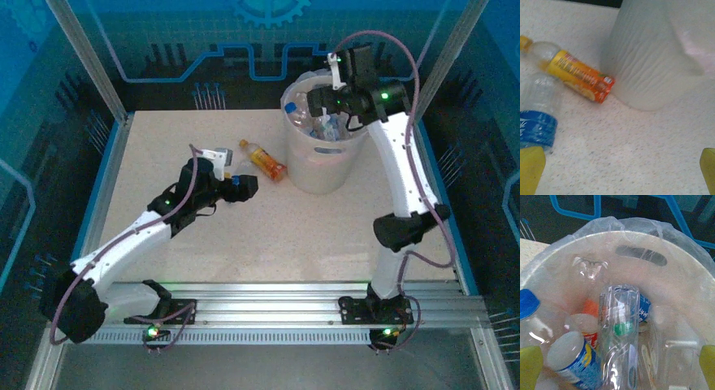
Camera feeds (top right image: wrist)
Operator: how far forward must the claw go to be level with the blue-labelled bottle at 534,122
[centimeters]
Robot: 11.1
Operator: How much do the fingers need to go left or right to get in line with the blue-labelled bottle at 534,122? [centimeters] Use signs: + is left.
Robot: 12.3
